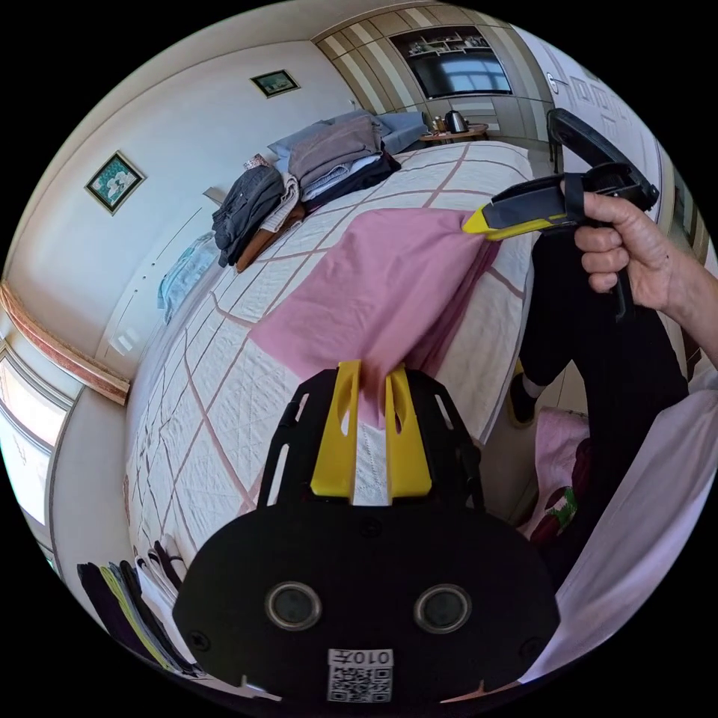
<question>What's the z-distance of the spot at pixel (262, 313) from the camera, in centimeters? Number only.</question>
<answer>37.6</answer>
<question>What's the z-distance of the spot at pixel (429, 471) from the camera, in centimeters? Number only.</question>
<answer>6.6</answer>
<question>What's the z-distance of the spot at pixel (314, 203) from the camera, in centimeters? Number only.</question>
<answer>55.5</answer>
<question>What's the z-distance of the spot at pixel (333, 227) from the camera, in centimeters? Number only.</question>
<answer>42.3</answer>
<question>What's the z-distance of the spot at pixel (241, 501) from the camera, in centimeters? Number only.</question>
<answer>20.6</answer>
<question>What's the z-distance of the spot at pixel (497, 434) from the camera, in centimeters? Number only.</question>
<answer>62.6</answer>
